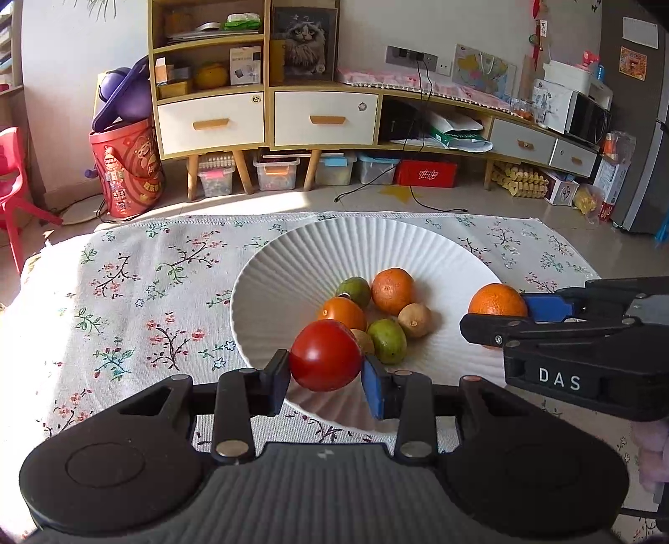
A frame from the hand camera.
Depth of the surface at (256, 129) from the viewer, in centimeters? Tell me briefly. Approximately 93.6 centimetres.
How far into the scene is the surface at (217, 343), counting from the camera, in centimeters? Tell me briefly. 22.3 centimetres.
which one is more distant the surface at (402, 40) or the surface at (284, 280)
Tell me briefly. It's the surface at (402, 40).
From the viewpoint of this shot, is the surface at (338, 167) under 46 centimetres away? No
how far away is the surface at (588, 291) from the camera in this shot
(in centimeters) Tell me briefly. 13.4 centimetres, roughly.
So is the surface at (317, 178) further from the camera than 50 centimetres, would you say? Yes
